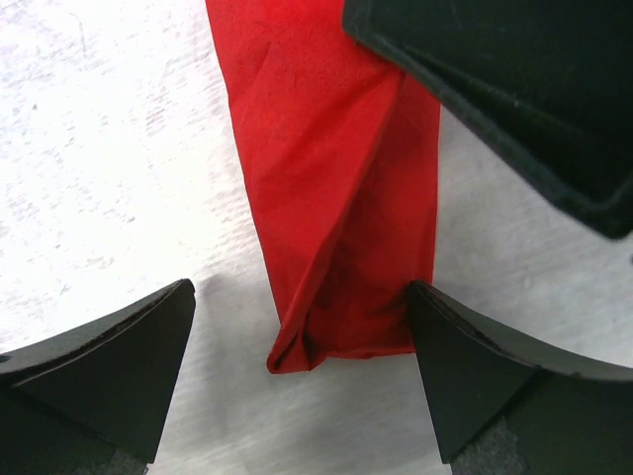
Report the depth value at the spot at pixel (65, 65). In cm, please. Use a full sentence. Measured from the camera, the spot at pixel (65, 65) is 16.6 cm away.
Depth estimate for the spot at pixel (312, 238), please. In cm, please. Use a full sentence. The spot at pixel (312, 238) appears at a camera distance of 11.4 cm.
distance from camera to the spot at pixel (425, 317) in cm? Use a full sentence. In this image, the depth of the spot at pixel (425, 317) is roughly 12.7 cm.
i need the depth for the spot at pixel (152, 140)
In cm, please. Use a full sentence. The camera depth at the spot at pixel (152, 140) is 16.3 cm.
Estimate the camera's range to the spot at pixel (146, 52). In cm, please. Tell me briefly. The spot at pixel (146, 52) sits 16.3 cm from the camera.
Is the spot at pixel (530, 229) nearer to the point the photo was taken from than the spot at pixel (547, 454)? No
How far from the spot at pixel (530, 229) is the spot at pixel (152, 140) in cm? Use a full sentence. A string stretched from the spot at pixel (152, 140) to the spot at pixel (530, 229) would measure 15.8 cm.
